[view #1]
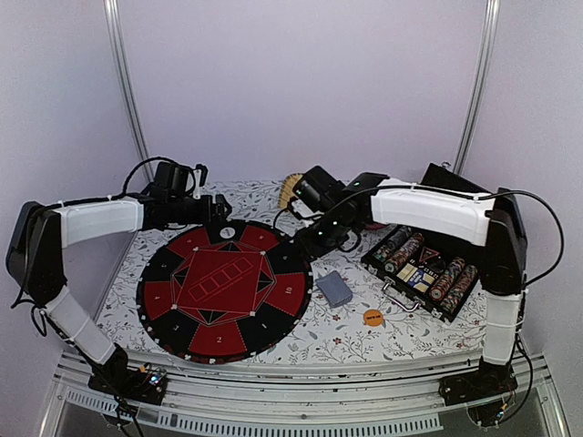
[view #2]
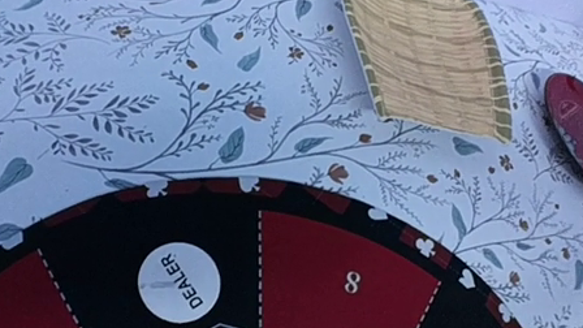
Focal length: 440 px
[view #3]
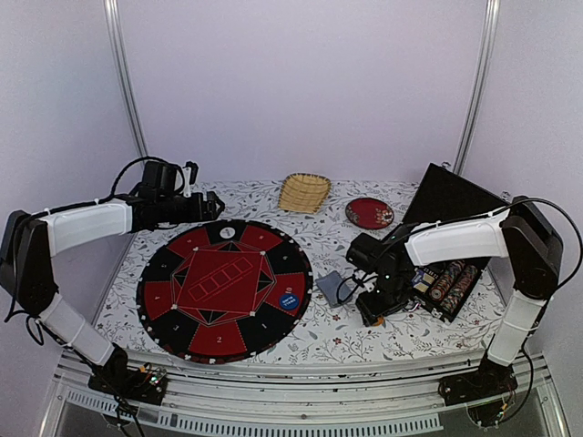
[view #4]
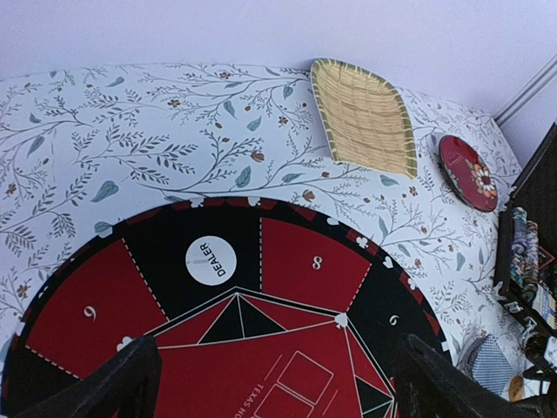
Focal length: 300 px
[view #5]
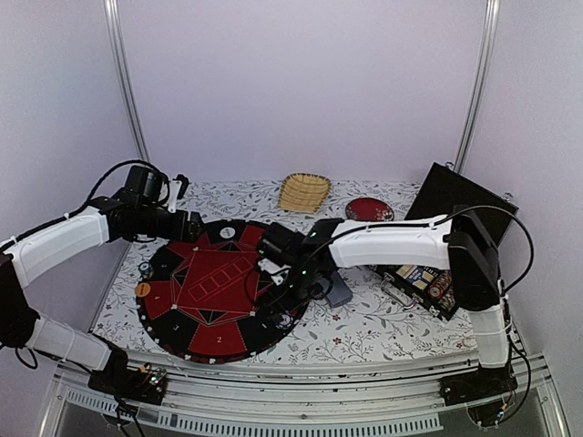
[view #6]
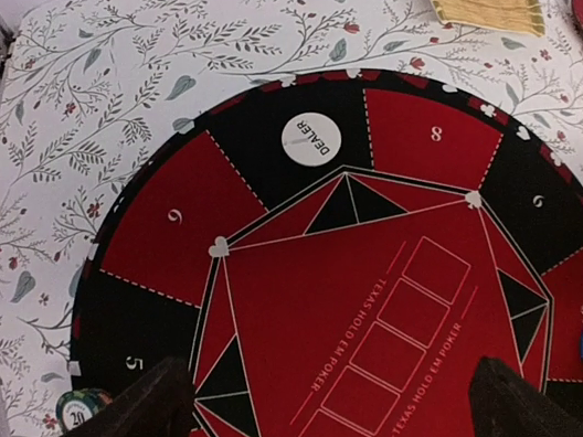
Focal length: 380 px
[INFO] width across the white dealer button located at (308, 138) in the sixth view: 1.9 in
